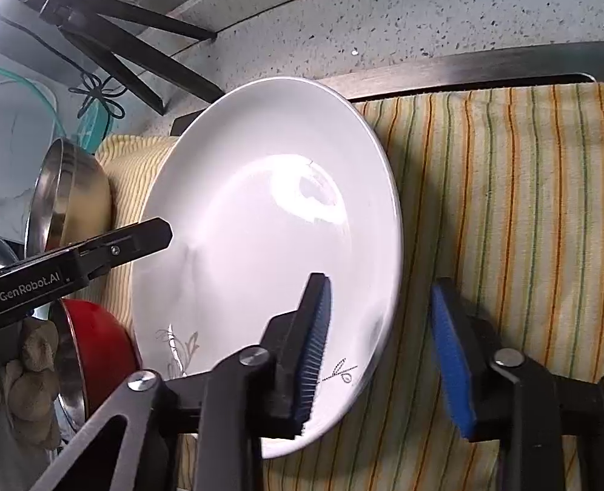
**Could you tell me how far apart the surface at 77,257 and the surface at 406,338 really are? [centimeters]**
Around 15.4 cm.

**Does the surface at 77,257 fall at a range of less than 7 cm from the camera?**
No.

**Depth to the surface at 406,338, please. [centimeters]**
Around 13.9 cm.

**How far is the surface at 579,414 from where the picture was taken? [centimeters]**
Around 5.8 cm.

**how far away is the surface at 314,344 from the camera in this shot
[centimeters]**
Around 9.5 cm.

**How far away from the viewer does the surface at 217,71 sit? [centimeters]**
Around 32.0 cm.

